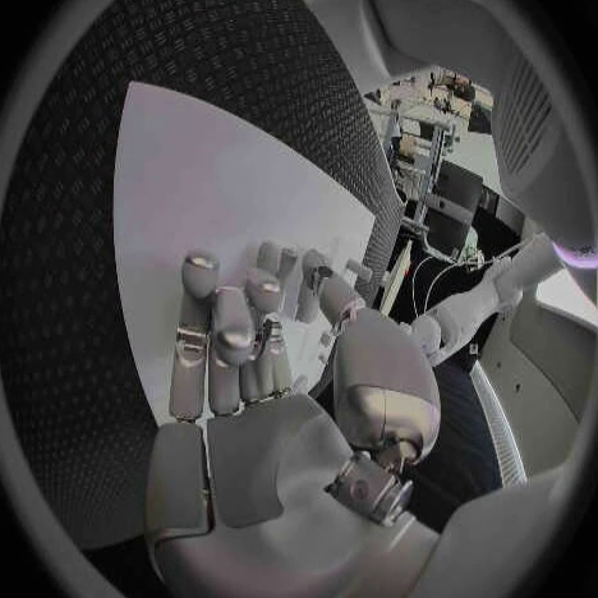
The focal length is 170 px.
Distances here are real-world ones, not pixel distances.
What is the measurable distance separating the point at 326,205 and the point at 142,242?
0.560ft

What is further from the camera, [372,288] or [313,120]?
[372,288]

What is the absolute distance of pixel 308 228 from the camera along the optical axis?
0.17 m

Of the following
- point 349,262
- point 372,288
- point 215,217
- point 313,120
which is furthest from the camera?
point 372,288

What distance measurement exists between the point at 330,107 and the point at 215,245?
149mm

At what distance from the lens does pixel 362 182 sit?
8.97 inches

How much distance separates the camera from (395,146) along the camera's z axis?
0.92m

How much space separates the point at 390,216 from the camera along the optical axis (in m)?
0.43

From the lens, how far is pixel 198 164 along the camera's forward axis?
2.92 inches

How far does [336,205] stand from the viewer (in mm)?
193

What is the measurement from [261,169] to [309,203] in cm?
6.3

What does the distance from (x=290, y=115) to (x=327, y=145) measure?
5.5 centimetres

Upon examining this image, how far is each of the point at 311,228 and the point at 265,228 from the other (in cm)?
6.0

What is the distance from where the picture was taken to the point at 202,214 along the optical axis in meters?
0.09

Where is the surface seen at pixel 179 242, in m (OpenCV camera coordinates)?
(-0.070, -0.027, 0.083)

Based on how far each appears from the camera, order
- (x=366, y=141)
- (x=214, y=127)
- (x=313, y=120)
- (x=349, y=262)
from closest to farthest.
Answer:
(x=214, y=127) → (x=313, y=120) → (x=366, y=141) → (x=349, y=262)

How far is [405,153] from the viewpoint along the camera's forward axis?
36.23 inches

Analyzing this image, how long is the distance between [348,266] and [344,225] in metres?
0.06

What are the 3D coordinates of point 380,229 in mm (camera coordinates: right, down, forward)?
(206, -140, 392)

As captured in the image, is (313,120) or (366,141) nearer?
(313,120)

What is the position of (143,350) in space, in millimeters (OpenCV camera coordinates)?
(-104, 28, 84)

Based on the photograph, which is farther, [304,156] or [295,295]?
[295,295]

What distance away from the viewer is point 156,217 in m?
0.07
